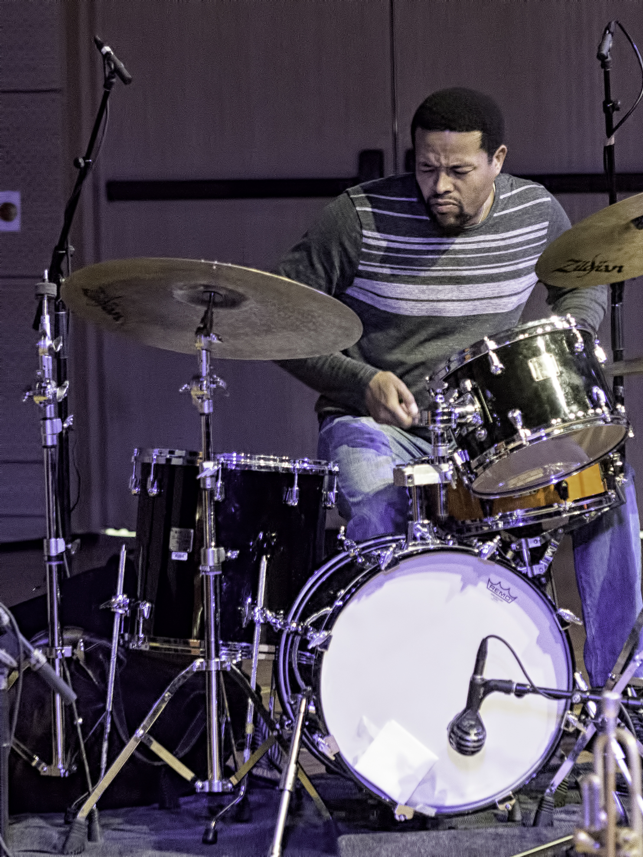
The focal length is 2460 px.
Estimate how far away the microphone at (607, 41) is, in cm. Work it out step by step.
Edge pixels: (611, 21), (605, 61)
Actual size across the view ≈ 11.6 cm
Size in the image = sqrt((611 - 605)^2 + (61 - 21)^2) = 40 px
Depth = focal length * actual size / size in the image = 2460 * 11.6 / 40 = 713.4 cm
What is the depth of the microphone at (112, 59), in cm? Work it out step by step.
Edge pixels: (98, 37), (109, 88)
Actual size across the view ≈ 15.8 cm
Size in the image = sqrt((109 - 98)^2 + (88 - 37)^2) = 52 px
Depth = focal length * actual size / size in the image = 2460 * 15.8 / 52 = 747.5 cm
